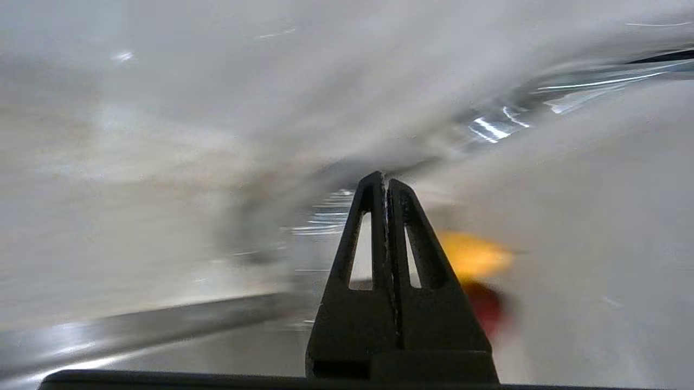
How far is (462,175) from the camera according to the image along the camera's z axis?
0.429 m

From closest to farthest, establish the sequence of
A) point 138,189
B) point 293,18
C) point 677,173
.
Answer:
point 293,18
point 138,189
point 677,173

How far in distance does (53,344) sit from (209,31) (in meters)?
0.173

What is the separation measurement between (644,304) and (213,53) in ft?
1.642

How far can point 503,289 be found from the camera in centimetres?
49.4

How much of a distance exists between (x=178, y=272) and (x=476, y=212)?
428mm

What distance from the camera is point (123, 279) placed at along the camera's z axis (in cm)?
20.2

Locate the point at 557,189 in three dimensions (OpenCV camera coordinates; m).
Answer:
(0.278, -0.012, 0.466)

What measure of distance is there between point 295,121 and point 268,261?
11.6 cm

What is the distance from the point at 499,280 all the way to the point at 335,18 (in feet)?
1.452

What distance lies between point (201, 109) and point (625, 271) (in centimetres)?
48.1

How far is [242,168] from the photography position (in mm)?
266

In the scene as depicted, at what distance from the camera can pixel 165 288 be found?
8.59 inches

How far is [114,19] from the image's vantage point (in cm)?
14.6

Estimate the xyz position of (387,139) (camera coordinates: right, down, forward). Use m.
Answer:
(0.032, -0.049, 0.292)

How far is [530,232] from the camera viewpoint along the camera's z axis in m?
0.481

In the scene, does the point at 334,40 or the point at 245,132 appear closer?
the point at 334,40

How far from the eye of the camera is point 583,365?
42.9 cm

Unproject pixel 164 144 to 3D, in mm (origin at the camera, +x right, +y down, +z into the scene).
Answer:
(-115, -34, 221)

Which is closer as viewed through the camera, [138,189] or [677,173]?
[138,189]

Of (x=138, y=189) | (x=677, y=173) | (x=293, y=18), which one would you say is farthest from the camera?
(x=677, y=173)

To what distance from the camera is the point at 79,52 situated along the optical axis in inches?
6.12

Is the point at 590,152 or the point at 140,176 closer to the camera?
the point at 140,176
